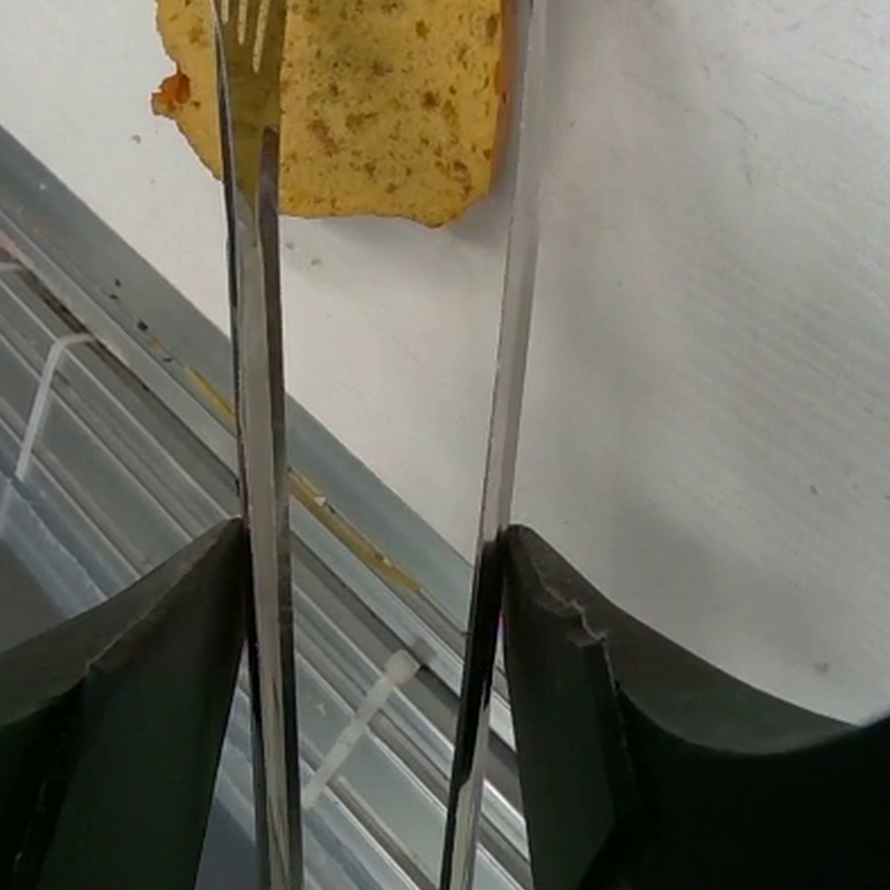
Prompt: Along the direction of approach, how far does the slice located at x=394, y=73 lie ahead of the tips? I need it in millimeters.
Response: 94

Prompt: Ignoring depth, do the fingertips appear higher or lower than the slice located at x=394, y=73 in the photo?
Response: Lower

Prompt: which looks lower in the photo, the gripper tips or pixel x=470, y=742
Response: Pixel x=470, y=742

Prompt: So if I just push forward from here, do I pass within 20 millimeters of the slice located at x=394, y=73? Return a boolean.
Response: False

